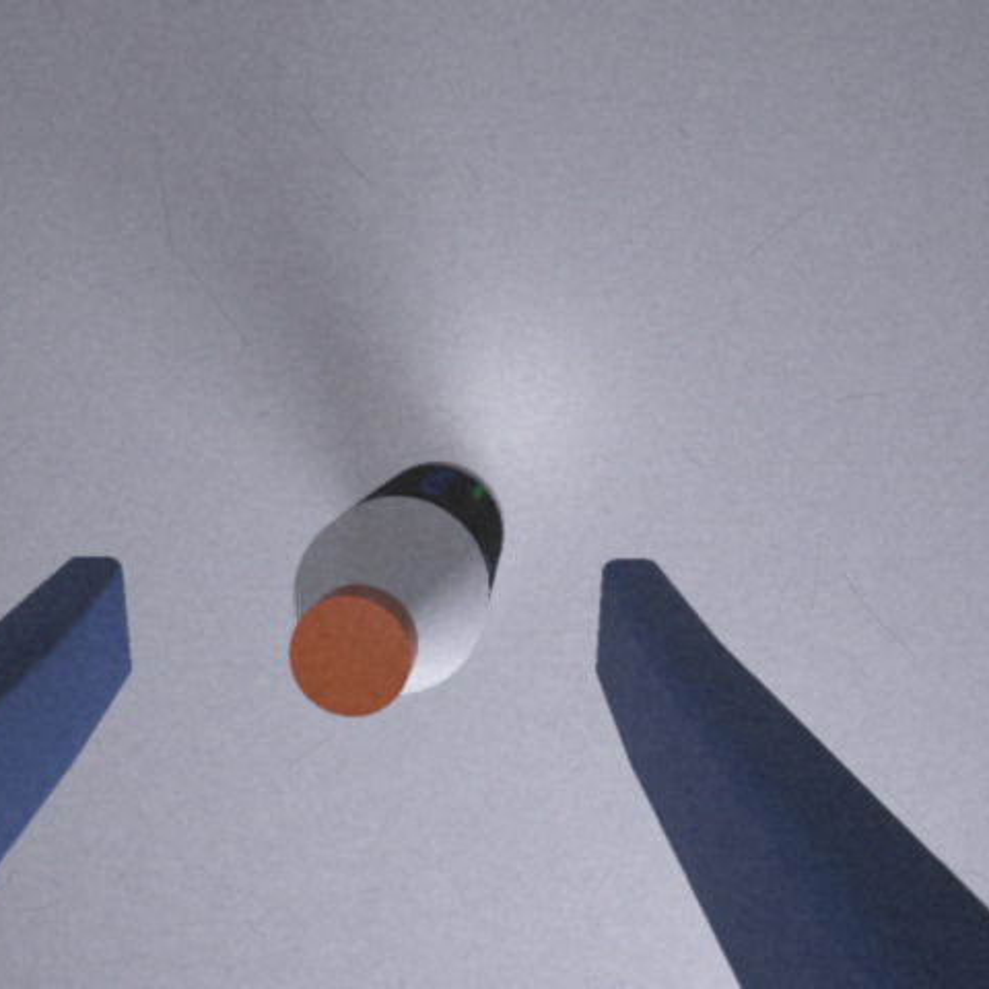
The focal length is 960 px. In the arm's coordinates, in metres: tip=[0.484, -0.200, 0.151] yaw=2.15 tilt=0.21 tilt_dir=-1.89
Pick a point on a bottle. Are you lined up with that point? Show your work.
Bottle: at (396, 577)
Where the gripper would land: (475, 466)
Offset right in the picture ~ -0.009 m
Offset up in the picture ~ -0.013 m
Picture right, in the arm's axes = (cos(yaw), sin(yaw)) = (cos(2.15), sin(2.15)) = (-0.547, 0.837)
Picture up, in the arm's axes = (-sin(yaw), cos(yaw)) = (-0.837, -0.547)
Move = offset right * picture right + offset up * picture up = -0.009 * (-0.547, 0.837) + (-0.013) * (-0.837, -0.547) = (0.016, 0.000) m
Goal = tip + move = (0.484, -0.200) + (0.016, 0.000) = (0.500, -0.200) m
Distance to move = sqrt(0.016**2 + 0.000**2) = 0.016 m
Lined up (within 0.02 m)? 0.016 < 0.02, so yes
